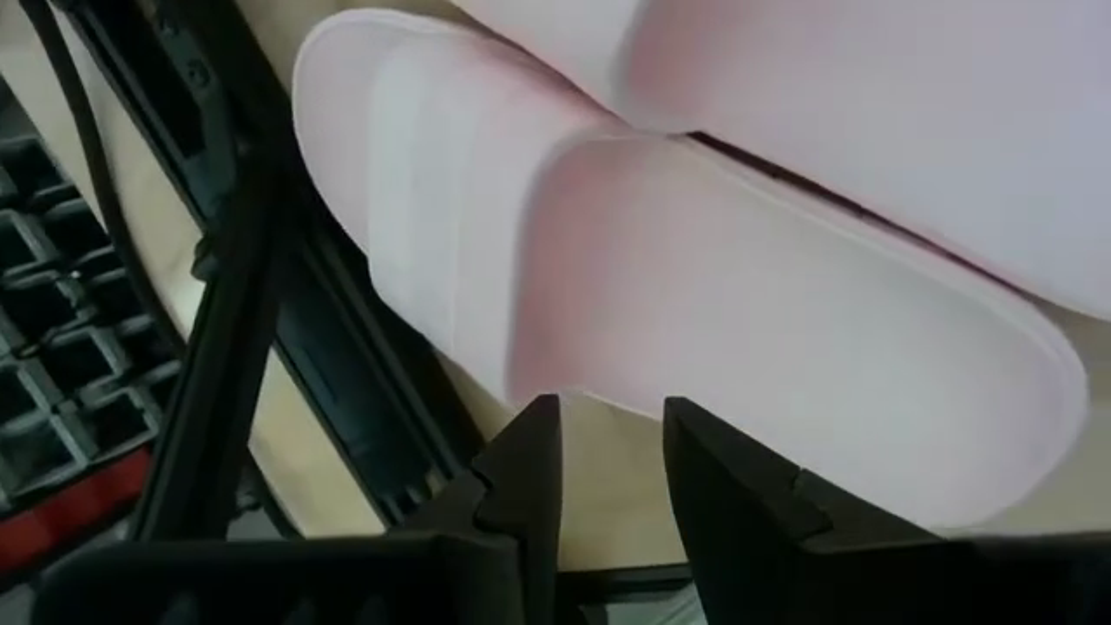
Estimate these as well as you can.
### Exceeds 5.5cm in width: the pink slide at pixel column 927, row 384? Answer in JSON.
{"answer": true}

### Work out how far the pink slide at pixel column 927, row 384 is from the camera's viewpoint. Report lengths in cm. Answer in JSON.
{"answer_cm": 15.8}

